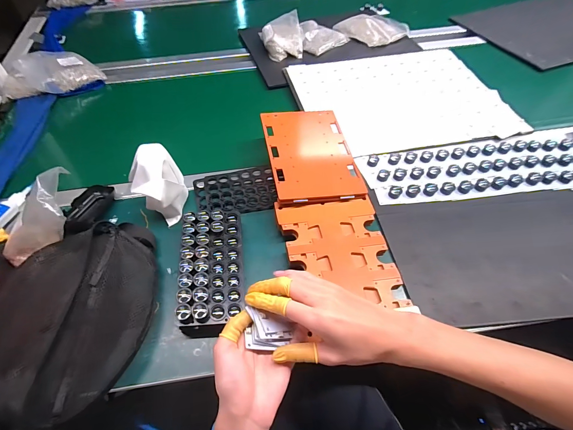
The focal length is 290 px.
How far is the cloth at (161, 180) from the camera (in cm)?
51.3
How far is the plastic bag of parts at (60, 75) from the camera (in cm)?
80.8
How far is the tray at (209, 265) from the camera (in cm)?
45.8
